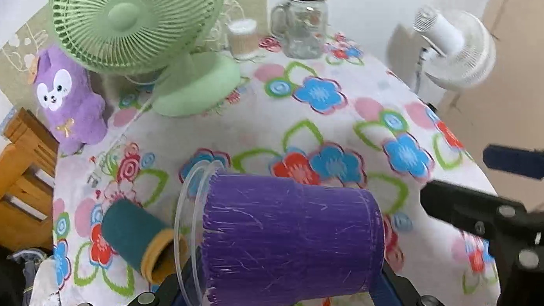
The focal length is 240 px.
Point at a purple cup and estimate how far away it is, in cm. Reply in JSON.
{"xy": [289, 242], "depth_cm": 8.3}
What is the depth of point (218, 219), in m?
0.08
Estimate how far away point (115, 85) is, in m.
0.38
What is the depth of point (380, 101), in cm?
36.9
